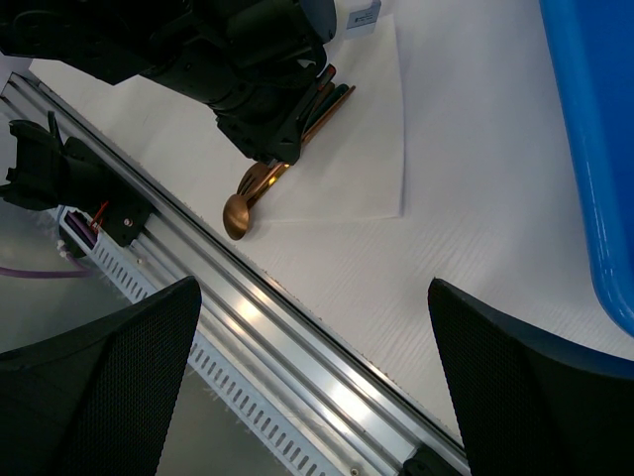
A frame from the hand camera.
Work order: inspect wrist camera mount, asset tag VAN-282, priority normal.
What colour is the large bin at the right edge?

The bin is bright blue.

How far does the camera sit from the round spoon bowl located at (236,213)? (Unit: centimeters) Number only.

43.3

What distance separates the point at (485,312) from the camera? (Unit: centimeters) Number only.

10.7

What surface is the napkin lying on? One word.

Table

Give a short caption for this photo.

Robot arm holding cutlery over a napkin

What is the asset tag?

VAN-282

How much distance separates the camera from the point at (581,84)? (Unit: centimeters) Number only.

22.3

